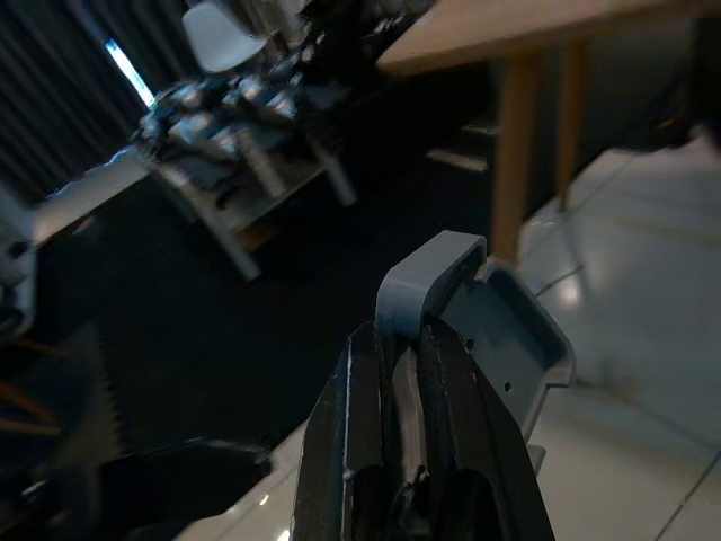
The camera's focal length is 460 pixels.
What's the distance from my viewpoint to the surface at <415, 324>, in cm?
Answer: 9.4 cm
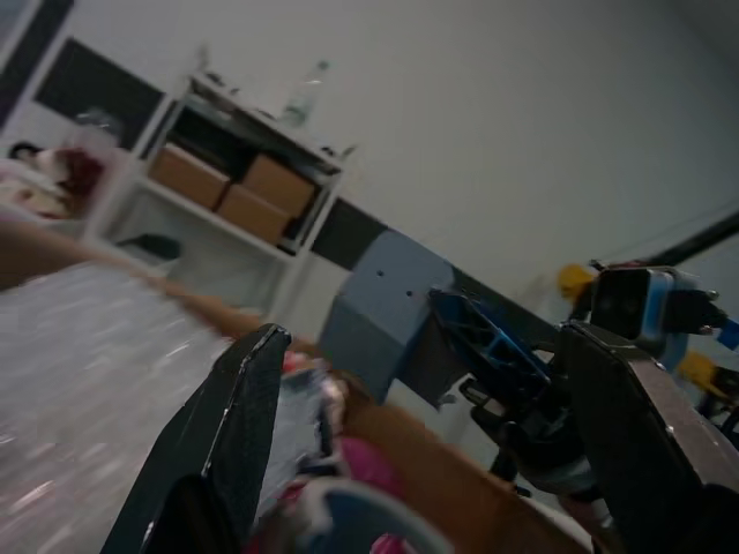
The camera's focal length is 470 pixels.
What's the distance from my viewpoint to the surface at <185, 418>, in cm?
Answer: 7.4 cm
